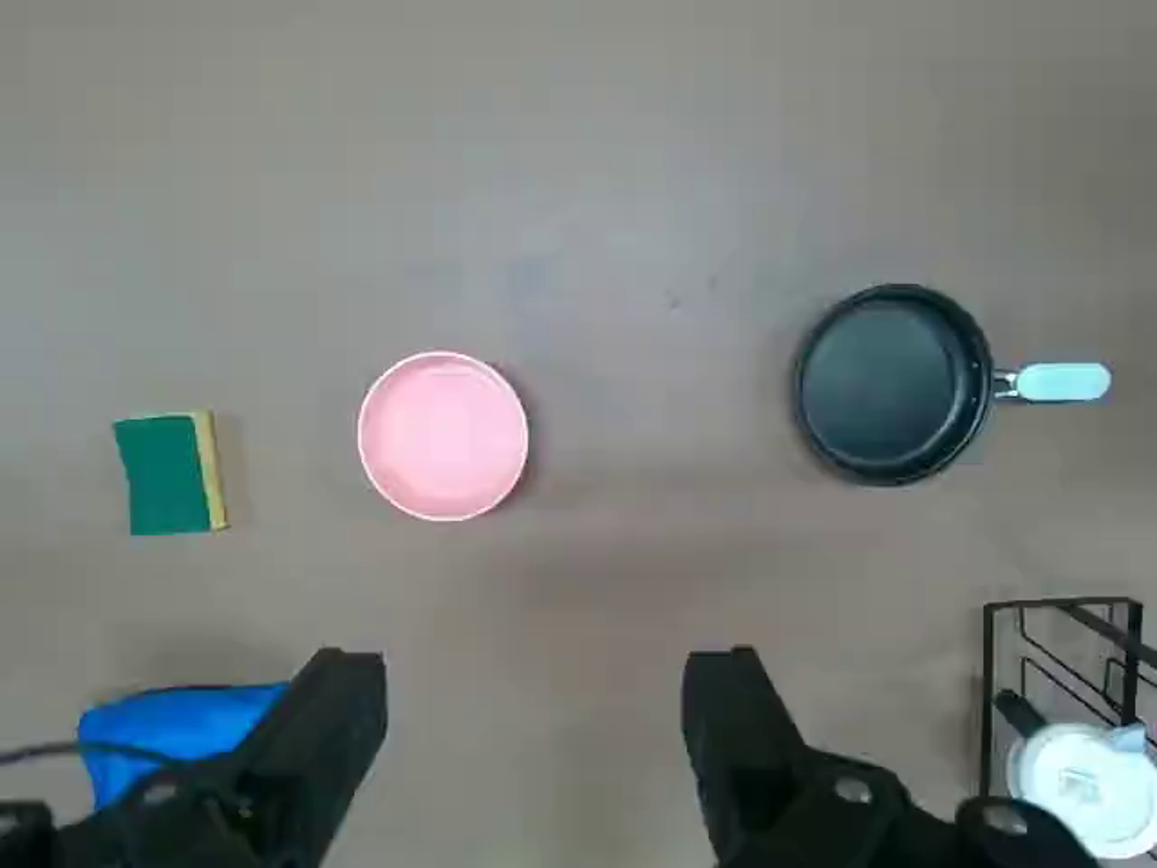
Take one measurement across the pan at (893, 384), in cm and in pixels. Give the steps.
True span ≈ 14.2 cm
Edges: (900, 284), (972, 440)
Span in pixels = √((972 - 900)² + (440 - 284)²) = 172 px
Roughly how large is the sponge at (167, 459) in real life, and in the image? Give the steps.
True span ≈ 10.3 cm
Edges: (162, 415), (178, 535)
Span in pixels = √((178 - 162)² + (535 - 415)²) = 121 px
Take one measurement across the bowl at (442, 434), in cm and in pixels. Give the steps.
True span ≈ 13.5 cm
Edges: (357, 436), (528, 436)
Span in pixels = 528 - 357 = 171 px
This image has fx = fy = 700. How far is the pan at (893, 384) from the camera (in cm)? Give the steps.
Depth = focal length × true span / span in pixels = 700 × 14.2 / 172 = 57.8 cm
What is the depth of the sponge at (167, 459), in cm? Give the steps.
Depth = focal length × true span / span in pixels = 700 × 10.3 / 121 = 59.6 cm
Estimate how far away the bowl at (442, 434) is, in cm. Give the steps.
Depth = focal length × true span / span in pixels = 700 × 13.5 / 171 = 55.3 cm
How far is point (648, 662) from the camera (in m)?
0.630
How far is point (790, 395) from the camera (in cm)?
59.4
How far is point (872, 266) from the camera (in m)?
0.578
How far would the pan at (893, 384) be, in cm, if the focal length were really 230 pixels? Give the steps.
Depth = focal length × true span / span in pixels = 230 × 14.2 / 172 = 19.0 cm
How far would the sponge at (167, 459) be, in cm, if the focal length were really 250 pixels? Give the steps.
Depth = focal length × true span / span in pixels = 250 × 10.3 / 121 = 21.3 cm
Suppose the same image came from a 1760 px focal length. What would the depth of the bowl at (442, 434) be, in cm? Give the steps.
Depth = focal length × true span / span in pixels = 1760 × 13.5 / 171 = 138.9 cm
